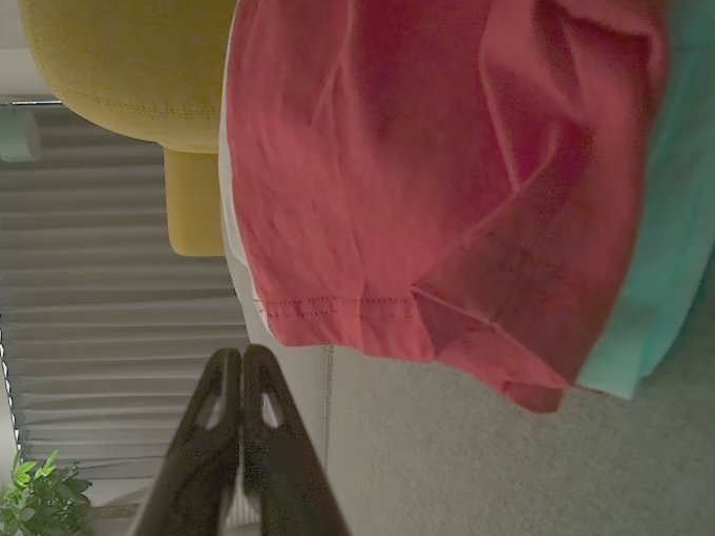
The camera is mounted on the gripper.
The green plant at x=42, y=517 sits 297 cm from the camera.
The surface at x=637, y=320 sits 14 cm from the camera.
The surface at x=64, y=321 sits 356 cm from the camera.
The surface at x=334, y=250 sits 18 cm from the camera.
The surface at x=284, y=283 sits 20 cm from the camera.
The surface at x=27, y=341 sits 349 cm from the camera.
